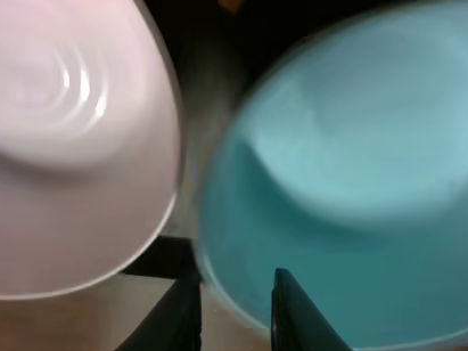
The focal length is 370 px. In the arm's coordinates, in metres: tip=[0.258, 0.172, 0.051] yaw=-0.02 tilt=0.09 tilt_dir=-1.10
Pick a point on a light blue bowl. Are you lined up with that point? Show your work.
Light blue bowl: at (402, 185)
Spot straight below the gripper: (225, 176)
Offset right in the image ≈ 0.067 m
Offset up in the image ≈ 0.002 m
Image right, in the arm's axes = (cos(yaw), sin(yaw)) = (cos(-0.02), sin(-0.02)) = (1.000, -0.020)
Image up, in the arm's axes = (-sin(yaw), cos(yaw)) = (0.020, 1.000)
Move = offset right × image right + offset up × image up = 0.067 × (1.000, -0.020) + 0.002 × (0.020, 1.000) = (0.067, 0.001) m
New position = tip + move = (0.258, 0.172) + (0.067, 0.001) = (0.325, 0.173) m
Distance to move = √(0.067² + 0.001²) = 0.067 m
Lined up (within 0.02 m)? 0.067 ≥ 0.02, so no
